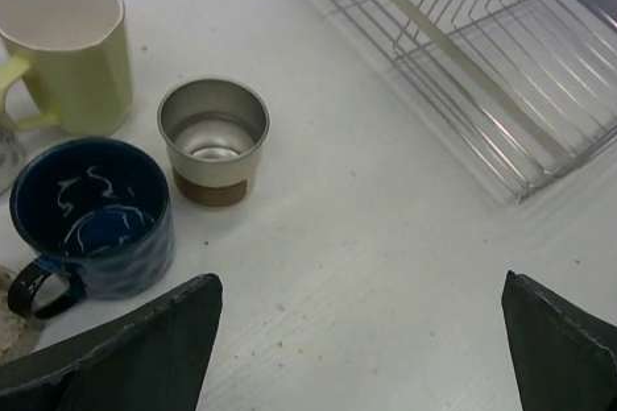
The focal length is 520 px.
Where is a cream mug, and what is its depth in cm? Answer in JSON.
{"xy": [56, 17], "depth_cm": 35.5}
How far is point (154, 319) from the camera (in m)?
0.11
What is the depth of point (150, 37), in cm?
49.1
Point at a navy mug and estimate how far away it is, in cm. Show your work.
Location: (91, 208)
Opposite edges: (90, 138), (90, 297)
Apparent size = 297 − 138 = 159 px
True size ≈ 10.7 cm
Distance from the camera = focal length × true size / apparent size = 520 × 10.7 / 159 = 35.0 cm
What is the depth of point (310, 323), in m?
0.40
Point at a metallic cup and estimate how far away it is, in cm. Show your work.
Location: (211, 119)
Opposite edges: (213, 78), (213, 206)
Apparent size = 206 − 78 = 128 px
True size ≈ 9.9 cm
Distance from the camera = focal length × true size / apparent size = 520 × 9.9 / 128 = 40.2 cm
